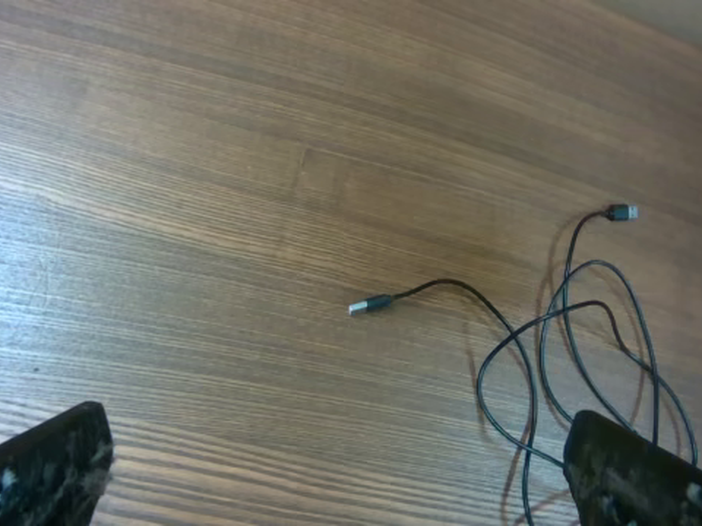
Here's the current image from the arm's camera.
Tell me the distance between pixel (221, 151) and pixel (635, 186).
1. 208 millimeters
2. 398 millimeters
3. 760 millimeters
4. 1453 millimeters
2.
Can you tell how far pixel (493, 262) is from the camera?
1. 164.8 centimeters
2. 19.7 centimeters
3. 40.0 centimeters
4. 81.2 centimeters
3.
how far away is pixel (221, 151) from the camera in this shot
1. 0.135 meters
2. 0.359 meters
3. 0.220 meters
2.
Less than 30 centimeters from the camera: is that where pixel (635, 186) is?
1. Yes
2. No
2.
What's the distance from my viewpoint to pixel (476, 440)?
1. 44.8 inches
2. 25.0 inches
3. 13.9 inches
3.
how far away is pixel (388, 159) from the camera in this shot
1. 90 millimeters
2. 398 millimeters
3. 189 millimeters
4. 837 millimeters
2.
